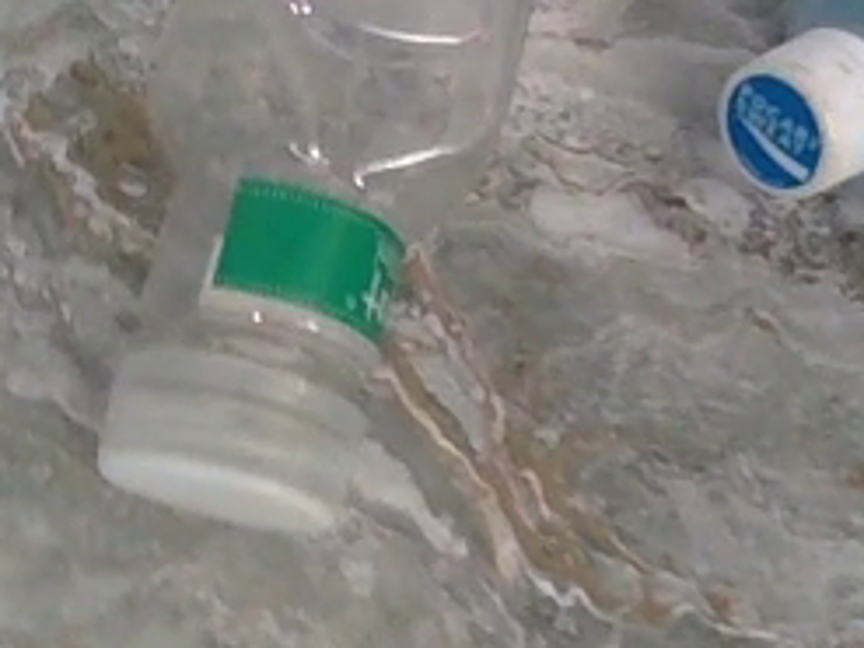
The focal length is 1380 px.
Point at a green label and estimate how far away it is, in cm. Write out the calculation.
Location: (302, 246)
Edges: (228, 225), (396, 285)
Size in the image = √((396 - 228)² + (285 - 225)²) = 178 px
Real size ≈ 2.9 cm
Depth = focal length × real size / size in the image = 1380 × 2.9 / 178 = 22.5 cm
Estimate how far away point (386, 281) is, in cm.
22.2
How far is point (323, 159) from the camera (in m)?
0.22
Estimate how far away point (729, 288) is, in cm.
29.7
